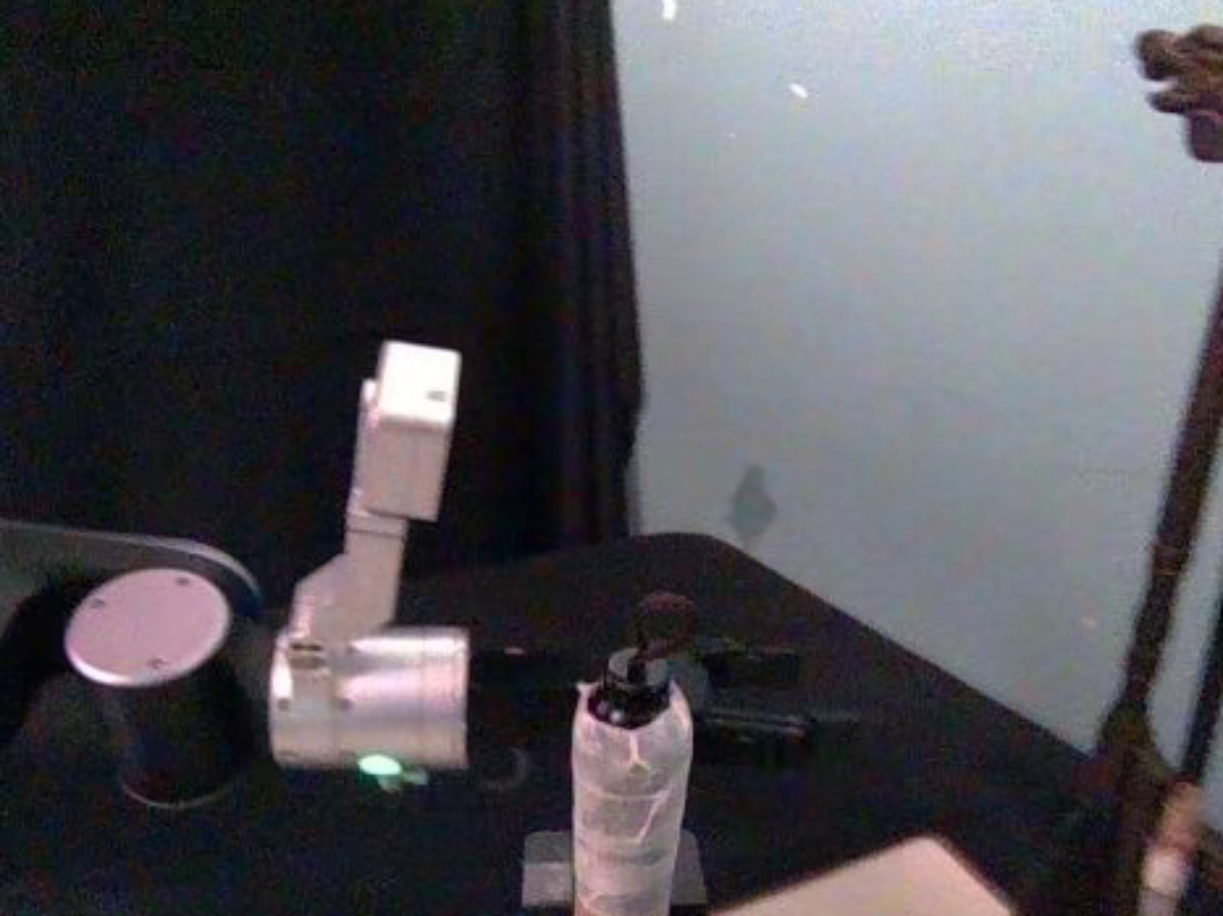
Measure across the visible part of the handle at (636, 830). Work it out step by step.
Physical span ≈ 1.3 cm
Opposite edges: (573, 830), (681, 830)
Span in the image = 681 − 573 = 108 px
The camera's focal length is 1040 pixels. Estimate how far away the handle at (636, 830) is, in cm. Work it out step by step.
Depth = focal length × physical span ÷ span in the image = 1040 × 1.3 ÷ 108 = 12.5 cm
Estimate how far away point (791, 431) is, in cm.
82.0
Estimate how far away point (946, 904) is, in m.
0.482
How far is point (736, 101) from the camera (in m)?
0.802
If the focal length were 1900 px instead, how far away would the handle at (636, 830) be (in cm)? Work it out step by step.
Depth = focal length × physical span ÷ span in the image = 1900 × 1.3 ÷ 108 = 22.9 cm
